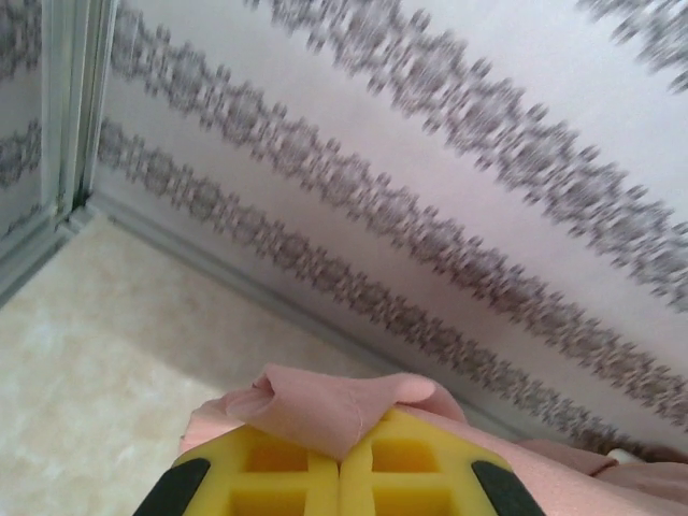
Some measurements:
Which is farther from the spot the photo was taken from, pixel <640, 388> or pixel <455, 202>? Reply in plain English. Depth comparison of pixel <640, 388> and pixel <455, 202>: the farther is pixel <640, 388>.
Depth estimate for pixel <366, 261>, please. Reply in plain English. Along the camera's viewing axis, pixel <366, 261> is 50.8 cm out.
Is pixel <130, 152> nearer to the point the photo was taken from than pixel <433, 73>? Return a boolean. False
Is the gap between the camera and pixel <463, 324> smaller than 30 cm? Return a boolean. False
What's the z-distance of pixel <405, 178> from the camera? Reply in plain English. The camera sees pixel <405, 178> at a depth of 41.4 cm.
